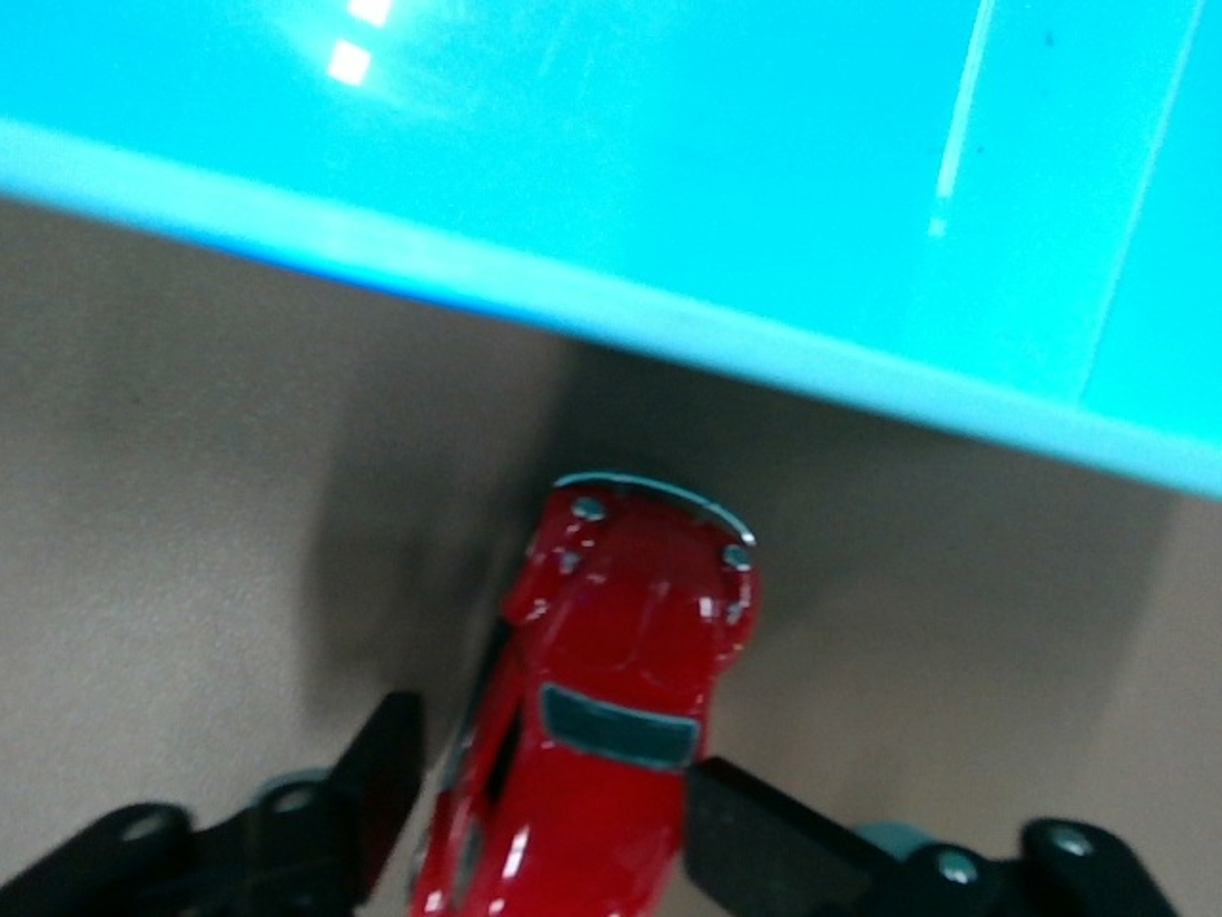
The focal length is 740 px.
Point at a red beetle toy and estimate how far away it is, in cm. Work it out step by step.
Pixel: (631, 606)
Edges: (482, 681), (703, 754)
Size in the image = √((703 − 482)² + (754 − 681)²) = 233 px
Physical size ≈ 4.5 cm
Depth = focal length × physical size / size in the image = 740 × 4.5 / 233 = 14.3 cm
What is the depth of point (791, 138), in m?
0.153
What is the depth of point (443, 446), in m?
0.148
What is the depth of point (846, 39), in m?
0.153
